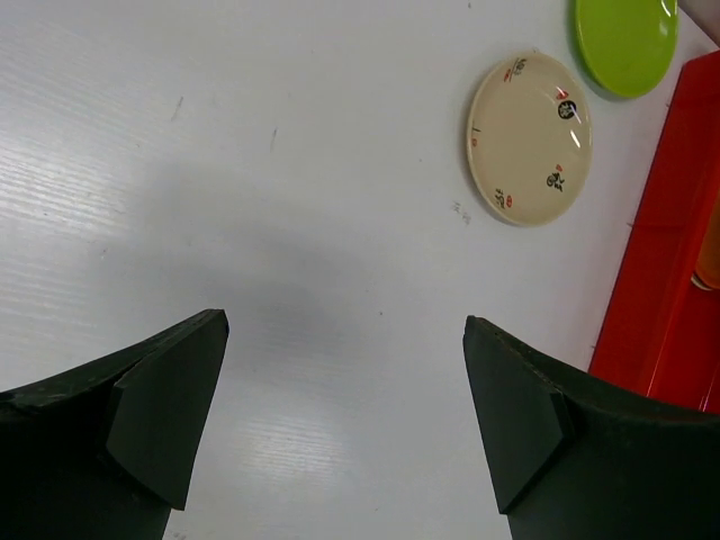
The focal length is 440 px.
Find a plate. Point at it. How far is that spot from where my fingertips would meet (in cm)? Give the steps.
Where the fingertips would meet: at (342, 323), depth ≈ 14.9 cm
Plate: at (529, 123), depth ≈ 40.8 cm
Ahead = object depth − fingertip depth = 40.8 − 14.9 = 25.9 cm
Right of the fingertips ≈ 16.3 cm
Down from the fingertips ≈ -15.7 cm
Total distance = √(ahead² + right² + down²) = √(25.9² + 16.3² + (-15.7)²) = 34.4 cm
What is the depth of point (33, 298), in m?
0.26
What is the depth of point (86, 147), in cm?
26.4
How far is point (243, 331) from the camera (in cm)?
31.9
